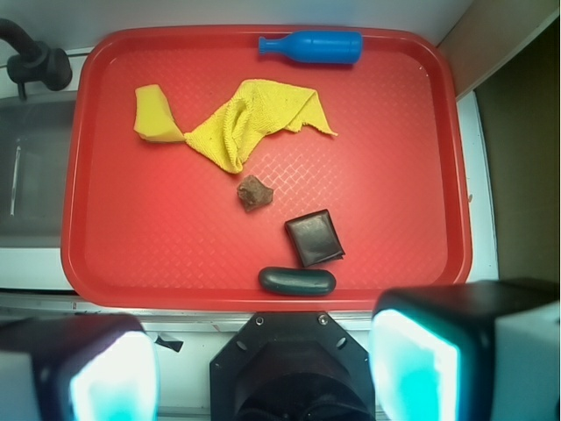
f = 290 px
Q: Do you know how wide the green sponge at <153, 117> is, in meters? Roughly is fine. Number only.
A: 0.05
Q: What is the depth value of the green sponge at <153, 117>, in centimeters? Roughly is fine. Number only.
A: 33
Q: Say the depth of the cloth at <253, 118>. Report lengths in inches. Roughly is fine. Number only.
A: 13
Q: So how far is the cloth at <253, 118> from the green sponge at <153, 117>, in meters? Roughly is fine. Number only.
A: 0.12
